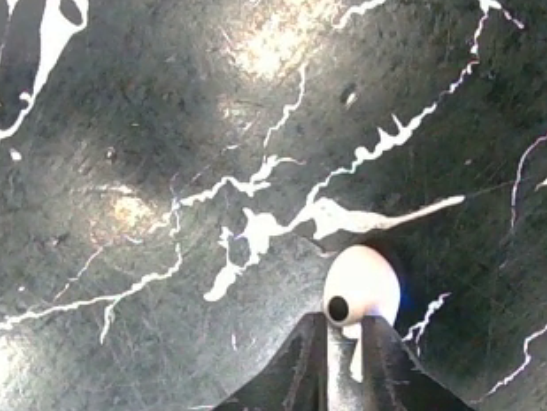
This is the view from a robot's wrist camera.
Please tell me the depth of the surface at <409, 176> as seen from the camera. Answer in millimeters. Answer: 148 mm.
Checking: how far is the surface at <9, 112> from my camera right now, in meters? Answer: 0.175 m.
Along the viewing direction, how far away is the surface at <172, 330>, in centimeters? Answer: 17.1 cm.
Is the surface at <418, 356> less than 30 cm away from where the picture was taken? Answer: Yes.
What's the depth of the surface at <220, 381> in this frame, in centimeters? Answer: 17.0 cm.
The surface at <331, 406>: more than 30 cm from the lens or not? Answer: No.
